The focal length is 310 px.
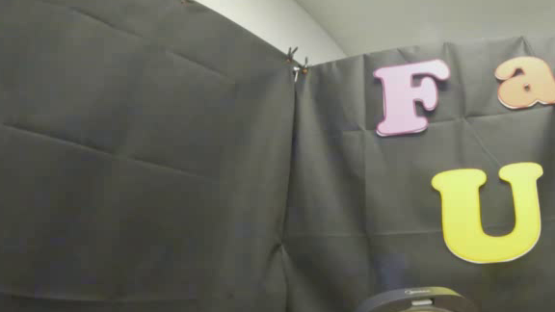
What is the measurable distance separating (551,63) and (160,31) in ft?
4.782

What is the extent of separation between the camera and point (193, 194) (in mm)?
927

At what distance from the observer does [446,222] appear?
79.6cm

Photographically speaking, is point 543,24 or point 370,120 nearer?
point 370,120

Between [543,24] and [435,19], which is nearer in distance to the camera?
[543,24]

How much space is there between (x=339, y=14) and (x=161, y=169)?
9.510 ft

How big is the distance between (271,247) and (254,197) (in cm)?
20.9

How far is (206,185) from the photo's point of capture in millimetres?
973

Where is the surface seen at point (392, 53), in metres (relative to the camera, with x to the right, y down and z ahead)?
(0.488, -0.542, 1.255)

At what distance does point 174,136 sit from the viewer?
0.943 m

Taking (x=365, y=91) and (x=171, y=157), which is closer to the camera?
(x=171, y=157)

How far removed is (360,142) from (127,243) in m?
0.884

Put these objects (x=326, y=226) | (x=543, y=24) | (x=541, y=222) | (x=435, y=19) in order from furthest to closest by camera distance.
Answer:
(x=435, y=19)
(x=543, y=24)
(x=326, y=226)
(x=541, y=222)

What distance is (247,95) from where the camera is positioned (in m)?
1.244

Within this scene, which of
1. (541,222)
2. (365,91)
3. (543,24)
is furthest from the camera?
(543,24)

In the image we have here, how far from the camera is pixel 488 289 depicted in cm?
64.6

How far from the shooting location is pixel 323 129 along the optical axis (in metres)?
1.262

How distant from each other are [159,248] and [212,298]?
0.235 meters

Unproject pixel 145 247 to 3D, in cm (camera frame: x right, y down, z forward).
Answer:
(-37.5, 26.5, 75.8)

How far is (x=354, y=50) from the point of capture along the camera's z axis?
3449 millimetres

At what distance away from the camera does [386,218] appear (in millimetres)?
934

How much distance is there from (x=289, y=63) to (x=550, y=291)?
1.611 metres

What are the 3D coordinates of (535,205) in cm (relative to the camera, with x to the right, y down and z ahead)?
(72.6, 14.7, 63.9)
